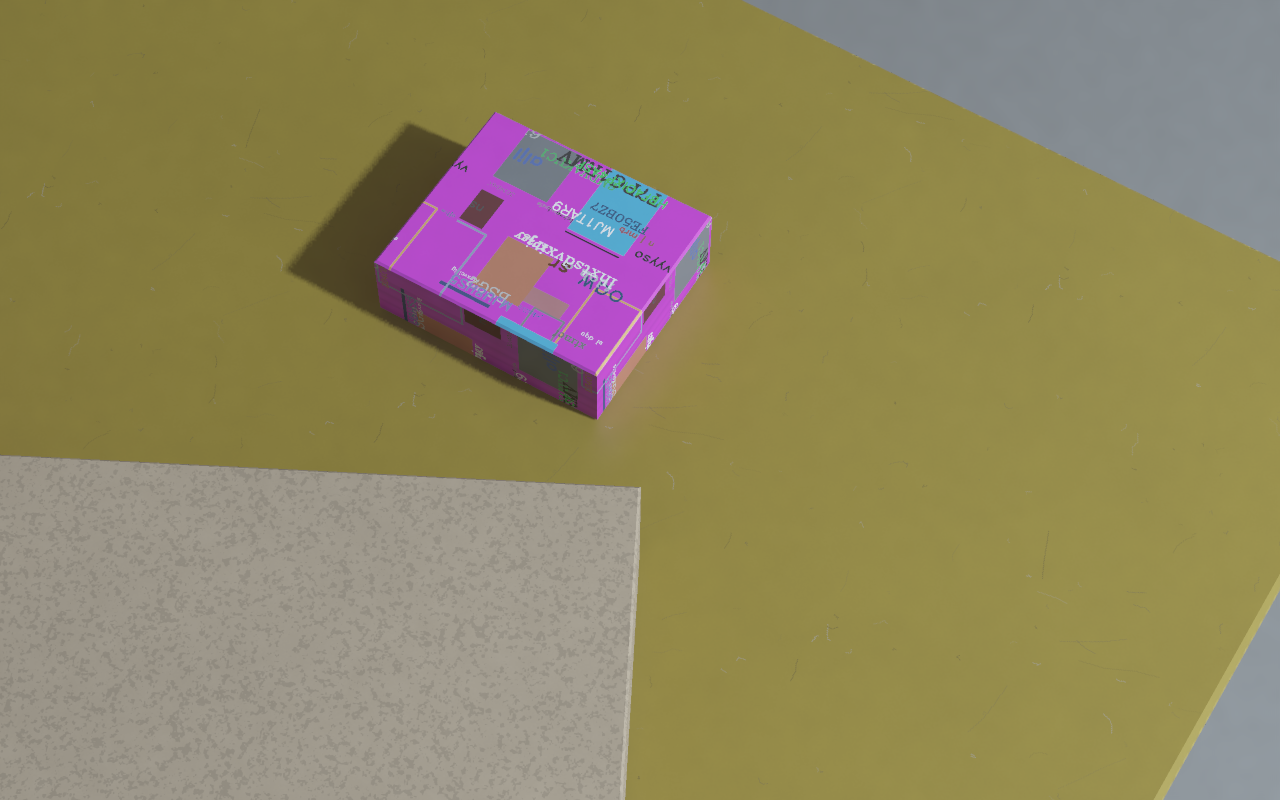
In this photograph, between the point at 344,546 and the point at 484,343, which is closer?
the point at 344,546

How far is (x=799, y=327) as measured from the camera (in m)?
0.82

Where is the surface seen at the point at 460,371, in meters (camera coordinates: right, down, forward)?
(-0.060, -0.010, 0.807)

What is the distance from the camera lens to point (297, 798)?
2.222 feet

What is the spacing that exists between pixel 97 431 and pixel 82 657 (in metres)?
0.12

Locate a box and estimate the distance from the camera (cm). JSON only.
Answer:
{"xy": [544, 263], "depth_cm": 79.6}

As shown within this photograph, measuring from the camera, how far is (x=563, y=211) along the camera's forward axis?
80.7 centimetres

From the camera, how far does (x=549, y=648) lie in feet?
2.31

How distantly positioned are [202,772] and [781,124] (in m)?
0.32

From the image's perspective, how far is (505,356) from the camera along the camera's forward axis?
79.7 cm

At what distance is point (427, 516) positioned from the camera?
725 millimetres

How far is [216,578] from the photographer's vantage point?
0.71 m

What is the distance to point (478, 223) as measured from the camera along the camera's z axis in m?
0.80

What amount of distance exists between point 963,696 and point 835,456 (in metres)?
0.09

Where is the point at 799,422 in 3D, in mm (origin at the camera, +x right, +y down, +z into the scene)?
(53, 7, 798)

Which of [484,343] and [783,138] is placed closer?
[484,343]

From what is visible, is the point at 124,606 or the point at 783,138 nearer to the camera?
the point at 124,606
